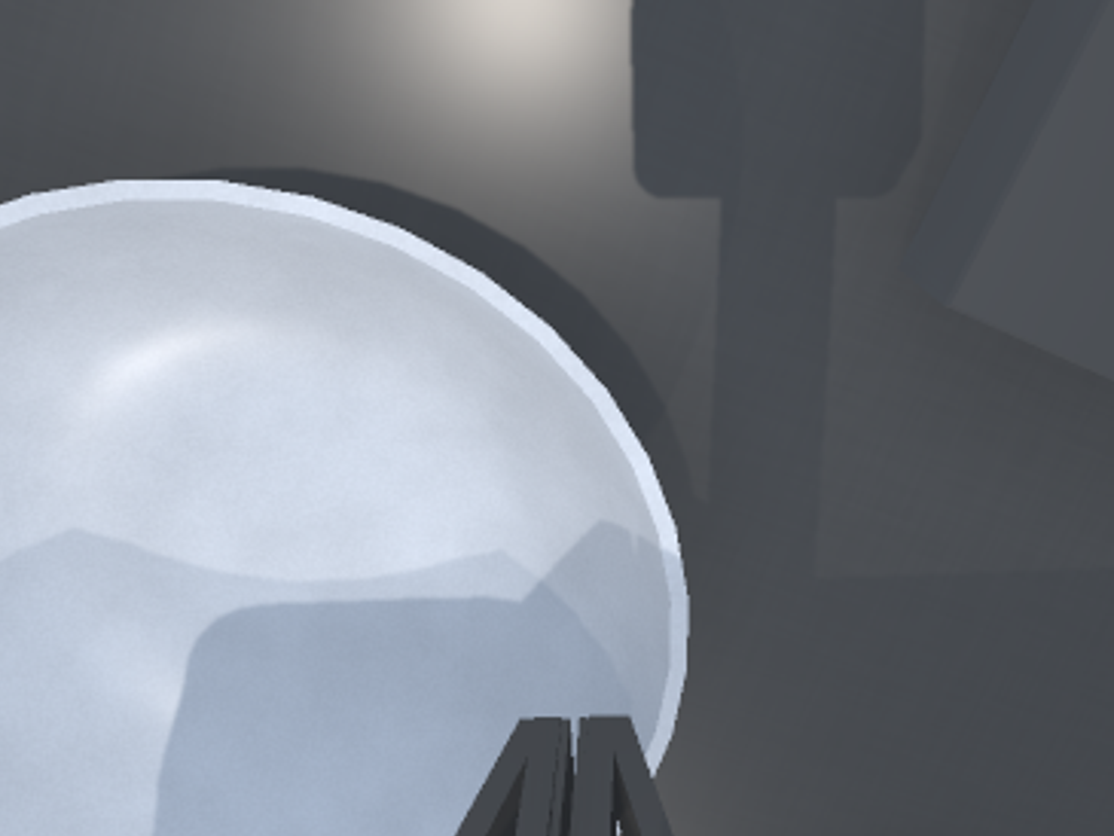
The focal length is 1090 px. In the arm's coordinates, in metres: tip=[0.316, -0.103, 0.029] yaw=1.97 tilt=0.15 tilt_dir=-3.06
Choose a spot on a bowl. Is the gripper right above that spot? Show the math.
Bowl: pixel (181, 581)
Going straight down, the gripper lands at: (587, 464)
Error right in the picture ≈ -0.084 m
Error up in the picture ≈ -0.032 m
Picture right, in the arm's axes = (cos(yaw), sin(yaw)) = (cos(1.97), sin(1.97)) = (-0.389, 0.921)
Picture up, in the arm's axes = (-sin(yaw), cos(yaw)) = (-0.921, -0.389)
Move = error right * picture right + error up * picture up = -0.084 * (-0.389, 0.921) + (-0.032) * (-0.921, -0.389) = (0.062, -0.065) m
Goal = tip + move = (0.316, -0.103) + (0.062, -0.065) = (0.378, -0.168) m
Length of the move = sqrt(0.062^2 + (-0.065)^2) = 0.090 m
Lined up (within 0.02 m)? 0.090 >= 0.02, so no
